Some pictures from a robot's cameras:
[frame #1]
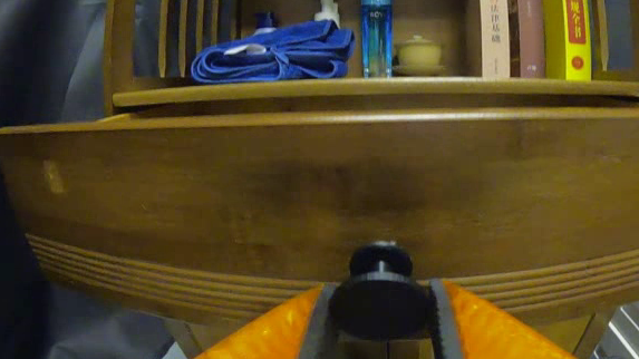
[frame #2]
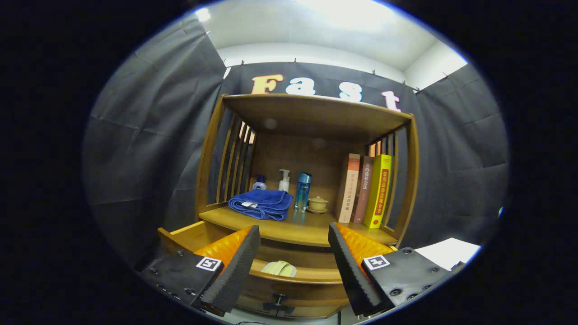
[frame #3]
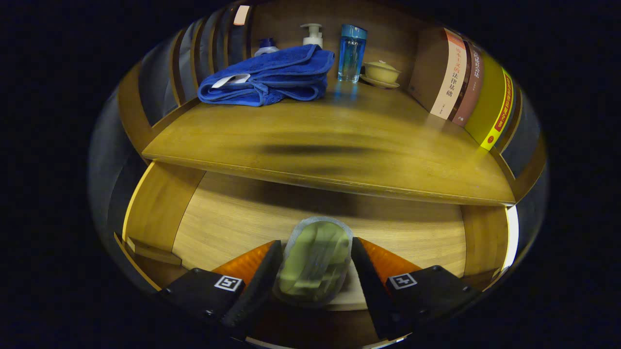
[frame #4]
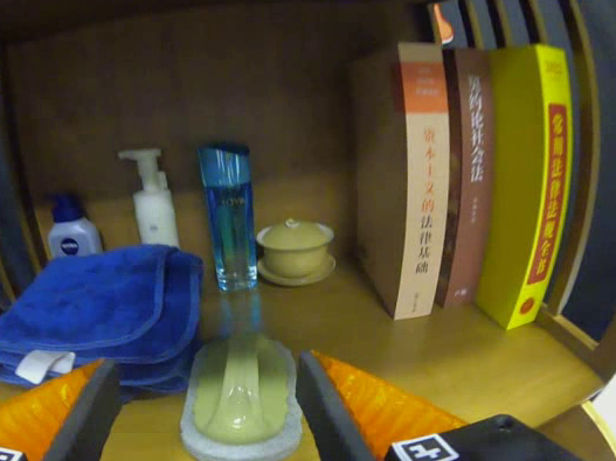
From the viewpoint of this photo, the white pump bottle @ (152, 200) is 40.4 cm away.
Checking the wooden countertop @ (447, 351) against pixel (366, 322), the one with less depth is the wooden countertop @ (447, 351).
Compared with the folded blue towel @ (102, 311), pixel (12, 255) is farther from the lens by 9.7 cm.
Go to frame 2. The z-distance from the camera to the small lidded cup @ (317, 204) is 58.1 cm.
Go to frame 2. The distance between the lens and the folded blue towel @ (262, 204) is 45.0 cm.
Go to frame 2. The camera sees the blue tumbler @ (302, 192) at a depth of 62.5 cm.
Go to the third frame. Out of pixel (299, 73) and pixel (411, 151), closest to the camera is pixel (411, 151).
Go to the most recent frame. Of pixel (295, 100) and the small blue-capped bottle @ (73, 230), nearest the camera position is the small blue-capped bottle @ (73, 230).
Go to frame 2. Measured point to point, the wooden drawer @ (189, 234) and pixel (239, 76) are 155.3 cm apart.
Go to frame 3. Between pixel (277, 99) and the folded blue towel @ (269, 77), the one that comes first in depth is the folded blue towel @ (269, 77).
